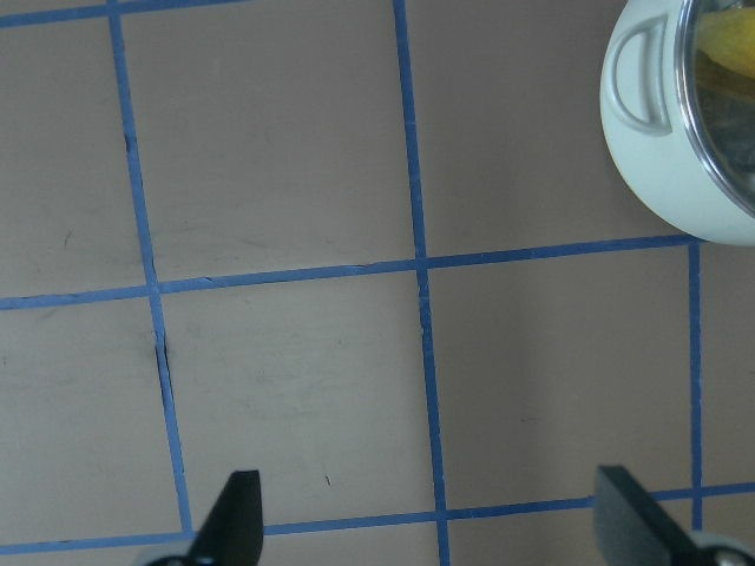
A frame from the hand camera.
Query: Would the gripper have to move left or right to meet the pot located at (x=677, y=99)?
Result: right
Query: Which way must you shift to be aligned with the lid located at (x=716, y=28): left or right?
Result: right
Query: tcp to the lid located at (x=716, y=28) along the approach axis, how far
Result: 24.3 cm
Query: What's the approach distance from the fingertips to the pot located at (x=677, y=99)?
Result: 19.5 cm
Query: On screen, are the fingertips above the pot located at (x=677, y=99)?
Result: no
